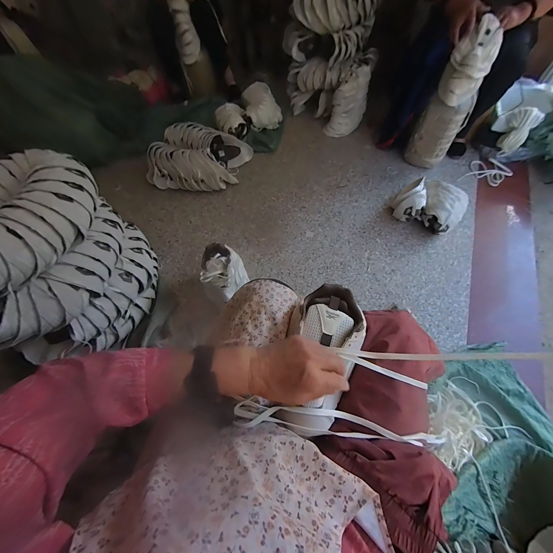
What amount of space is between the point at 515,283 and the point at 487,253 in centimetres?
22.4

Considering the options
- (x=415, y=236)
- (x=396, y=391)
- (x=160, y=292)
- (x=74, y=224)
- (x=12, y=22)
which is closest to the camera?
(x=396, y=391)

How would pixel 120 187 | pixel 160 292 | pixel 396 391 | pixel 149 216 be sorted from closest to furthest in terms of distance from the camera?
1. pixel 396 391
2. pixel 160 292
3. pixel 149 216
4. pixel 120 187

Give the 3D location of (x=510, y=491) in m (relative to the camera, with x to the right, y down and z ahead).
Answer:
(0.582, 0.536, 0.614)

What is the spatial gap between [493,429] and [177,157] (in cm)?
154.4

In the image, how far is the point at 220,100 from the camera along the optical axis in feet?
5.336

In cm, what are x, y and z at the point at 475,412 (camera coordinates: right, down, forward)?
(56.2, 38.4, 69.4)

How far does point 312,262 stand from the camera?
992mm

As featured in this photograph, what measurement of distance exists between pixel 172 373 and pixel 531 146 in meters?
1.811

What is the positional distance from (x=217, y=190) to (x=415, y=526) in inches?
49.10

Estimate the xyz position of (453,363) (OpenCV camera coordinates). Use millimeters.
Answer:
(550, 270, 765)

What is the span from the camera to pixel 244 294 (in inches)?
18.39

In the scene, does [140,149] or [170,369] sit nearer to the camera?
[170,369]

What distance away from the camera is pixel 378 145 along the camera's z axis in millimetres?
1396

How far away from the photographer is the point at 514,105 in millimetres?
1194

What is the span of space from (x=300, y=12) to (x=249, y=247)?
4.157ft

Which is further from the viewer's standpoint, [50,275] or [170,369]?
[50,275]

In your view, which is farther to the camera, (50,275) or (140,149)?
(140,149)

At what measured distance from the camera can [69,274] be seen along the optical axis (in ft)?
2.017

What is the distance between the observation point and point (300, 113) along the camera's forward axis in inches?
61.47

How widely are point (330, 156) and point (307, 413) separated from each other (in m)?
1.299

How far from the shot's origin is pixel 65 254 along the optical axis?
0.605 m

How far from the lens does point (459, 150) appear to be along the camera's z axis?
128.0cm
